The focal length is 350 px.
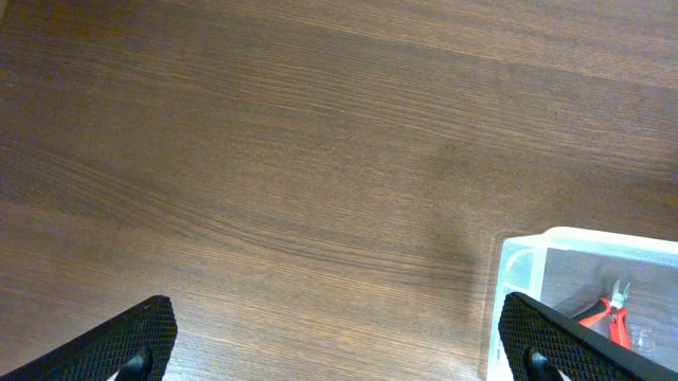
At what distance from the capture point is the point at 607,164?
38.4 cm

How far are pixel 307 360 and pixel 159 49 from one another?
1.330 feet

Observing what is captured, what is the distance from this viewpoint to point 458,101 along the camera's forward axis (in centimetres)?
39.8

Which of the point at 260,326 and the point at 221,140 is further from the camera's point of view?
the point at 221,140

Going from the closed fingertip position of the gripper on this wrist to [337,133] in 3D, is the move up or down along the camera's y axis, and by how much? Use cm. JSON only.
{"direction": "up", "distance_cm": 10.0}

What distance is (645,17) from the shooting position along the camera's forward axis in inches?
15.86

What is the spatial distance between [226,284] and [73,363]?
0.338m

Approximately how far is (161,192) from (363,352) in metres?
0.291

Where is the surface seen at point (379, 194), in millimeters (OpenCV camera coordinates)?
(45, 3, 388)

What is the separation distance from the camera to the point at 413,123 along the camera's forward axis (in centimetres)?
39.6

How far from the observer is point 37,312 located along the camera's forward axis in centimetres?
38.4

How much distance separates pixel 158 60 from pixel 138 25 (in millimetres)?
55

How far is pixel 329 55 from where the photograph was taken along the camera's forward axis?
410 mm

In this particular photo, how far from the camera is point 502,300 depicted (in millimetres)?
348

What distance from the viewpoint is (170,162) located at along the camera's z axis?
40.0cm

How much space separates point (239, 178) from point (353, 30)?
22.3 centimetres

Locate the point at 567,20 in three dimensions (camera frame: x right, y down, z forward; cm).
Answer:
(27.1, -20.4, 40.6)

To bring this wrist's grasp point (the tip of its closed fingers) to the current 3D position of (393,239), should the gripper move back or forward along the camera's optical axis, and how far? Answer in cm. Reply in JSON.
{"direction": "forward", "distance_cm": 28.6}

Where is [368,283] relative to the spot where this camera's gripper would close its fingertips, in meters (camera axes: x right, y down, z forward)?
(0.032, 0.067, 0.281)

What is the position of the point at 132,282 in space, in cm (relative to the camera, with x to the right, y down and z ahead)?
(-23.3, 10.2, 38.5)

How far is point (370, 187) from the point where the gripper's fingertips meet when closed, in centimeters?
29.8

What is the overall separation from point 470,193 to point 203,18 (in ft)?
1.256

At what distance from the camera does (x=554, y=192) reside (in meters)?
0.382
